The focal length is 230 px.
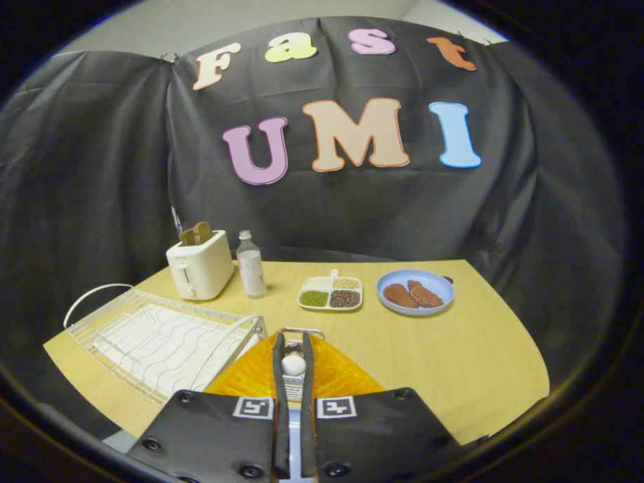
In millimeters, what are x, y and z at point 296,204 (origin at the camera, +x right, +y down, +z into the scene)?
(-95, -167, 874)

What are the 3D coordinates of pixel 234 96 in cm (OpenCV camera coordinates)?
(-36.2, -75.3, 76.1)

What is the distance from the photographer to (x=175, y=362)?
314 millimetres

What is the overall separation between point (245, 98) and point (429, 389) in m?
1.212

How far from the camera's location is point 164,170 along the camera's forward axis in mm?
869

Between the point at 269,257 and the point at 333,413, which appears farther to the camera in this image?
the point at 269,257

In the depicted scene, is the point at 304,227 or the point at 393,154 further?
the point at 304,227

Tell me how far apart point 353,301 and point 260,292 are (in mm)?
246

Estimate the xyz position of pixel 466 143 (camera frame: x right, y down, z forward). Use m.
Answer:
(0.573, -0.432, 0.665)

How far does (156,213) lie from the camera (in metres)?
0.852

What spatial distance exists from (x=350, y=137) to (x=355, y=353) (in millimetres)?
780

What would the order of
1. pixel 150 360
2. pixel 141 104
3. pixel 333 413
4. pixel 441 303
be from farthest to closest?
pixel 141 104 → pixel 441 303 → pixel 150 360 → pixel 333 413

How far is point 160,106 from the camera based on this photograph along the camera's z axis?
741 mm

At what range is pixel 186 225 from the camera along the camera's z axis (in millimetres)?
992

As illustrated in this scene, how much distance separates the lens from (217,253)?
61.6 centimetres

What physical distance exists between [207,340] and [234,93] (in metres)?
1.082

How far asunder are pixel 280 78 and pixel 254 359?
1067 millimetres

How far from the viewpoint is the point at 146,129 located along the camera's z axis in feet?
2.332

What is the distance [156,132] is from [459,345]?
143.5 centimetres

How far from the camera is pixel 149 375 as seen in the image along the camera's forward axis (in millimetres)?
263

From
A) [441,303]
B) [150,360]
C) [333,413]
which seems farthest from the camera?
[441,303]

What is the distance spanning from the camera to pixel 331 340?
41.2 centimetres

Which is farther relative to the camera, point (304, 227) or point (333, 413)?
point (304, 227)
